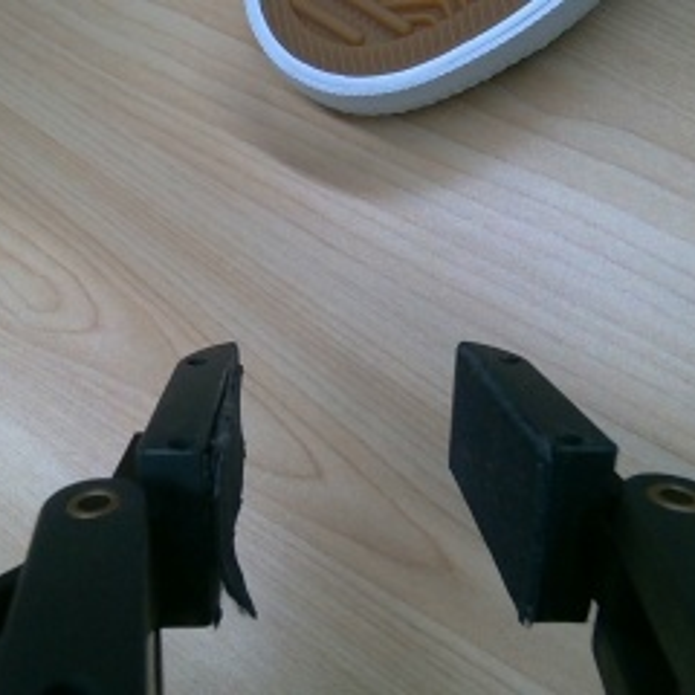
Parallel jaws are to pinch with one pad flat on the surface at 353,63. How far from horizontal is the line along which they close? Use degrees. Roughly 68°.
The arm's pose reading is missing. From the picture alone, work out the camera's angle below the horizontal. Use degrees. Roughly 79°.
